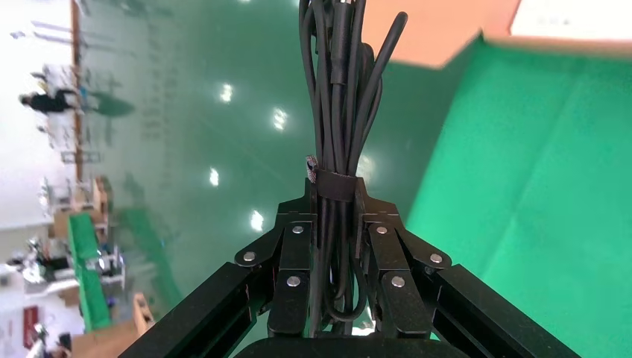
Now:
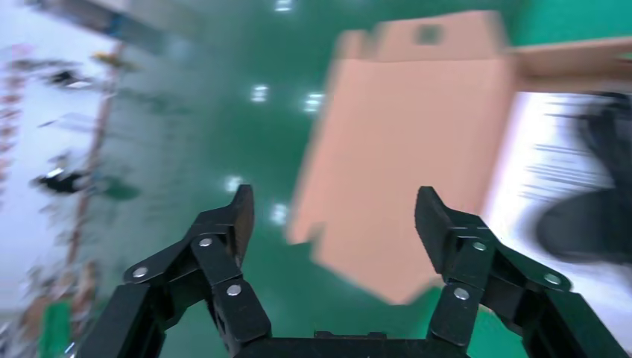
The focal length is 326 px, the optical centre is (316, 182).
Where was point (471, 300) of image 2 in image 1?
on the gripper
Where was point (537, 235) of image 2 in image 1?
out of view
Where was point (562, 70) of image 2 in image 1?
out of view
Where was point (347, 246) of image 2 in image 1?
[379, 33]
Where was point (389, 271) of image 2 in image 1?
[426, 42]
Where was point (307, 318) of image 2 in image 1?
hidden
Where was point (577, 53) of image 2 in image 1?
out of view
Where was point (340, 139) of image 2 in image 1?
out of view
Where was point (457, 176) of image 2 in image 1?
out of view
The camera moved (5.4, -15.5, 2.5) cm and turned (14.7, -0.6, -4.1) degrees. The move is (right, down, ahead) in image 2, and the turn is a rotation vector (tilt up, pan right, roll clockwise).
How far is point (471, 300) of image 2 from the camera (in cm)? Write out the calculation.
In image 1: it moves with the camera, so can't triangulate
Depth ≈ 8.8 cm
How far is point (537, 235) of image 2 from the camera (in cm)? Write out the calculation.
In image 1: out of view, so can't triangulate
Depth ≈ 29.4 cm
